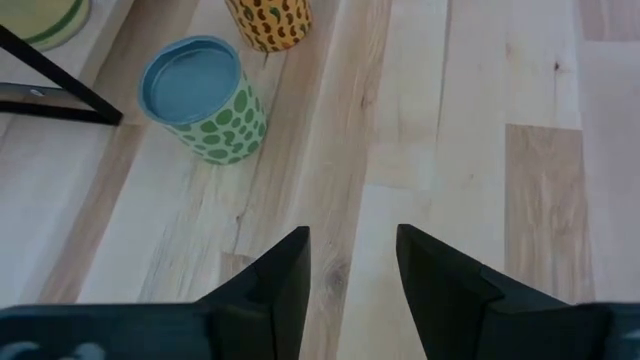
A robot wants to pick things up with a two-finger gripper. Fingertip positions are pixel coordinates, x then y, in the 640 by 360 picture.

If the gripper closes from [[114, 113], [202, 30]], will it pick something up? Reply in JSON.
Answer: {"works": false, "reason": "misses"}

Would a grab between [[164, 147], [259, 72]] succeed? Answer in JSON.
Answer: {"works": true}

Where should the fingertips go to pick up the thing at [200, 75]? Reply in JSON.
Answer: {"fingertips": [[161, 147], [263, 72]]}

